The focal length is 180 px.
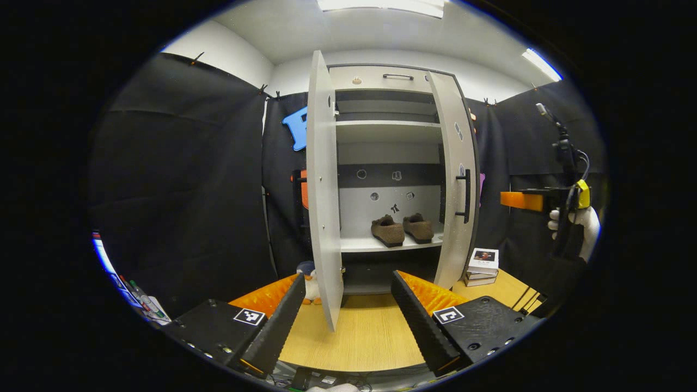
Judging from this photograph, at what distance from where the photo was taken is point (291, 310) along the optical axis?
9.7 centimetres

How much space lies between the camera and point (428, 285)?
0.113m

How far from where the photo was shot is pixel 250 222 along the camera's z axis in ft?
3.093

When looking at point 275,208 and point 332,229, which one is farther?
point 275,208

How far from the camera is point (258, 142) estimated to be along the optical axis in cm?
100.4

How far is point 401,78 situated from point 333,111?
311mm

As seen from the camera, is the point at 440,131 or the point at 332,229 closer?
the point at 332,229

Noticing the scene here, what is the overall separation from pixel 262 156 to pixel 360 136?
789mm

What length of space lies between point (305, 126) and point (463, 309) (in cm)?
125.5

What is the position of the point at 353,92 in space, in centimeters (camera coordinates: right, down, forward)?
(1.8, -42.5, 51.1)

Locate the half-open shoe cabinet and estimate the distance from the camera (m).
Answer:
(390, 164), 0.778 m

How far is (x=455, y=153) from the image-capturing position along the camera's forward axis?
1.061 ft

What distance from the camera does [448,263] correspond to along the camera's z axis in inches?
14.17

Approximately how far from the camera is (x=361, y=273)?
25.33 inches

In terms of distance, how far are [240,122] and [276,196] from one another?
1.981ft

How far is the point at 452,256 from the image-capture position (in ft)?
1.214

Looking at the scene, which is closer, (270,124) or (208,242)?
(208,242)

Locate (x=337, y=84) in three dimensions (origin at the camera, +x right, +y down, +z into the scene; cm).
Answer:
(-3.5, -44.9, 48.7)
